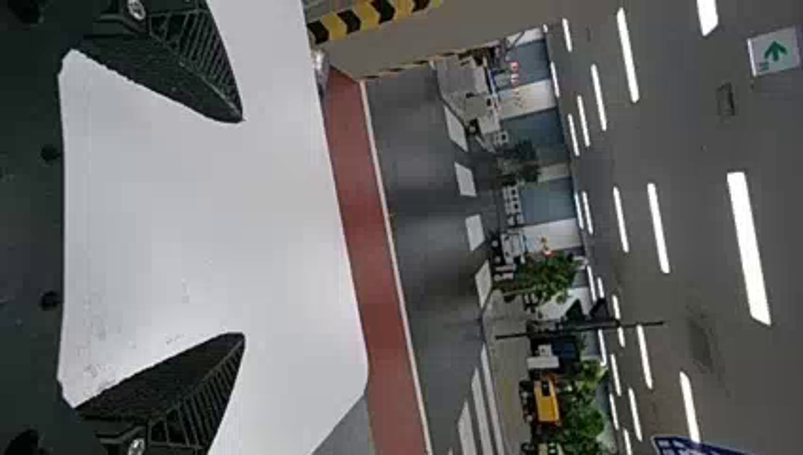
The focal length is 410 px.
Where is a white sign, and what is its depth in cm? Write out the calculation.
Pixel: (773, 48)
Opposite edges: (771, 33), (779, 70)
Span in the image = sqrt((779 - 771)^2 + (70 - 33)^2) = 38 px
True span: about 22.1 cm
Depth = focal length * true span / span in the image = 410 * 22.1 / 38 = 238.4 cm
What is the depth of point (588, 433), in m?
9.239
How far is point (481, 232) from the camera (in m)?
8.210
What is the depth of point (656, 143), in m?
5.287
